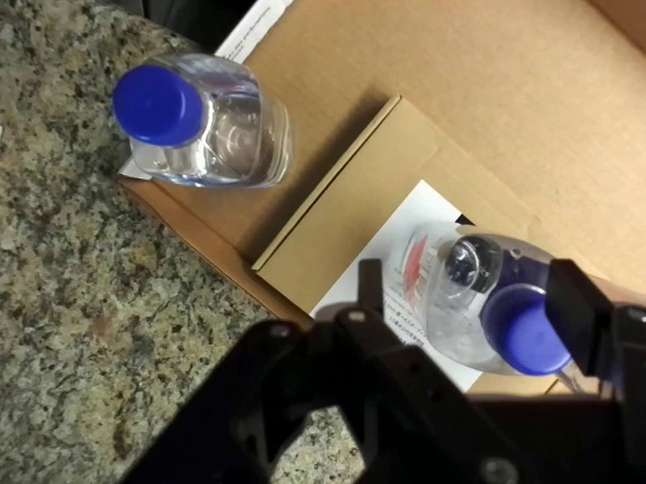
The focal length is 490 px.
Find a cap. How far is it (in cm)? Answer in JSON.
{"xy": [157, 99], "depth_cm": 19.1}
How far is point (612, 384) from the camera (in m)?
0.10
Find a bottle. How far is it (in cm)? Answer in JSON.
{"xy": [204, 125], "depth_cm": 21.1}
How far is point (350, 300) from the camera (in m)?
0.36
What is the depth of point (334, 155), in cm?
37.6
